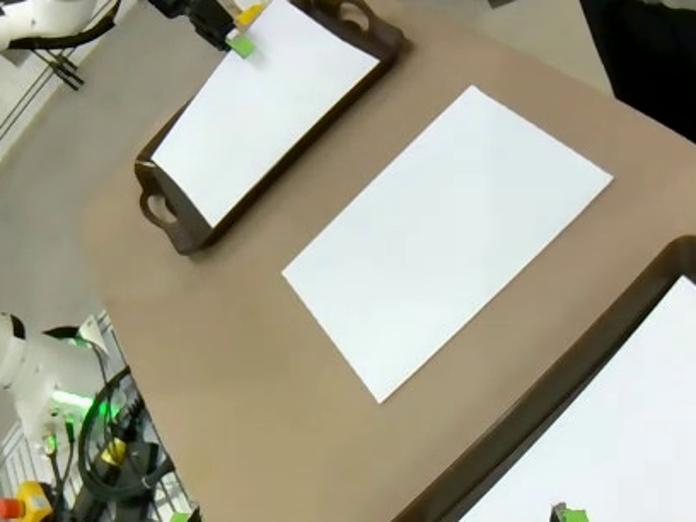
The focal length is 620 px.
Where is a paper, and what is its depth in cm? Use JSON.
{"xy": [483, 188], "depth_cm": 58.2}
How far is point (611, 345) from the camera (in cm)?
45.4
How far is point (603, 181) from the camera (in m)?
0.521
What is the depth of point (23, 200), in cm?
335.0
